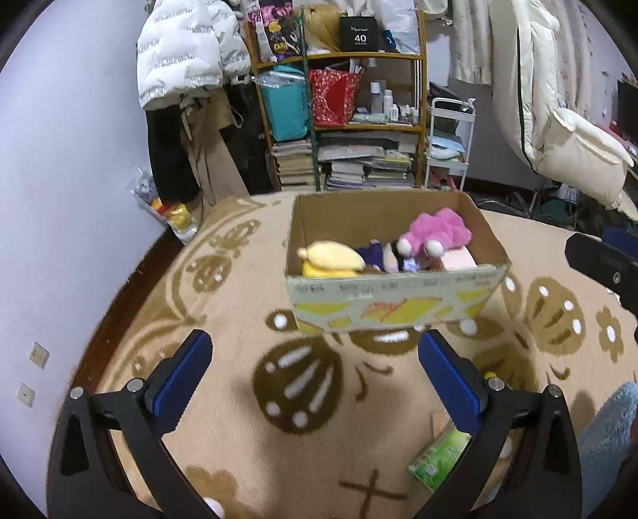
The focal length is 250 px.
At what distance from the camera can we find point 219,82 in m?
0.615

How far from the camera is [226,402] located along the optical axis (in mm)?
245

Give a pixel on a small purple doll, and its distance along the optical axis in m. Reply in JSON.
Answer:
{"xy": [375, 256], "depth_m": 0.326}

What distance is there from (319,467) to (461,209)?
14.74 inches

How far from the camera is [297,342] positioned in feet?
0.964

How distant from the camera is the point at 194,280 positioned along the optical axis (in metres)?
0.399

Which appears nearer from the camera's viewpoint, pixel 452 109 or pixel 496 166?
pixel 452 109

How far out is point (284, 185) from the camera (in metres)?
1.139

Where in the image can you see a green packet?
(439,465)

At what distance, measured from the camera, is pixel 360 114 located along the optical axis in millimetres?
935

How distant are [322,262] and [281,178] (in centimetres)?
99.1

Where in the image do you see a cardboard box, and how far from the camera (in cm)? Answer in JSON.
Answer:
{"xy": [395, 304], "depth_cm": 24.5}

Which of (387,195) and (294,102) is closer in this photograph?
(387,195)

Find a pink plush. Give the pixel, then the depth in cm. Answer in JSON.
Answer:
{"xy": [439, 232], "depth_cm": 26.6}

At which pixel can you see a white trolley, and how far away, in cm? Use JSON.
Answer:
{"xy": [447, 148], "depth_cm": 87.2}

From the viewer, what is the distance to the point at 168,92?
0.517m

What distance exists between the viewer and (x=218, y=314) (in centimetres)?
33.4

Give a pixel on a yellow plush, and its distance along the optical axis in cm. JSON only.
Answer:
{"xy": [331, 258], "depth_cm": 22.0}

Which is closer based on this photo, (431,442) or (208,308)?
(431,442)

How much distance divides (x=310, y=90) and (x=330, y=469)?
108.0 centimetres

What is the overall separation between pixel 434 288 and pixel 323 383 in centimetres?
16.1

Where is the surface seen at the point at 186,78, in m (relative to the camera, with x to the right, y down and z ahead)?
(-0.392, -0.556, 0.518)

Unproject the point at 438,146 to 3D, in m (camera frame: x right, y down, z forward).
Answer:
(0.529, -0.491, 0.884)
